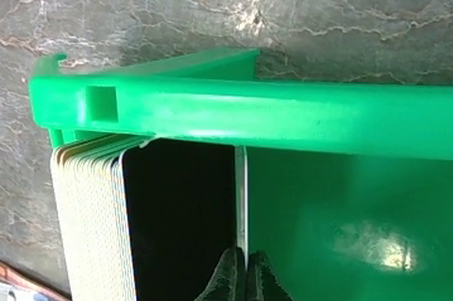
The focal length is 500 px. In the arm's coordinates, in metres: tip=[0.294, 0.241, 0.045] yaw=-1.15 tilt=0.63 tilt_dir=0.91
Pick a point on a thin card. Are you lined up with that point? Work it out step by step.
Thin card: at (241, 193)
Going straight down, the gripper lands at: (273, 224)
Offset right in the picture ≈ -0.011 m
Offset up in the picture ≈ 0.013 m
Picture right, in the arm's axes = (cos(yaw), sin(yaw)) = (cos(-1.15), sin(-1.15)) = (0.408, -0.913)
Picture up, in the arm's axes = (-sin(yaw), cos(yaw)) = (0.913, 0.408)
Move = offset right × picture right + offset up × picture up = -0.011 × (0.408, -0.913) + 0.013 × (0.913, 0.408) = (0.007, 0.015) m
Goal = tip + move = (0.294, 0.241) + (0.007, 0.015) = (0.301, 0.256) m
Length of the move = √(0.007² + 0.015²) = 0.017 m
Lined up (within 0.02 m)? 0.017 < 0.02, so yes
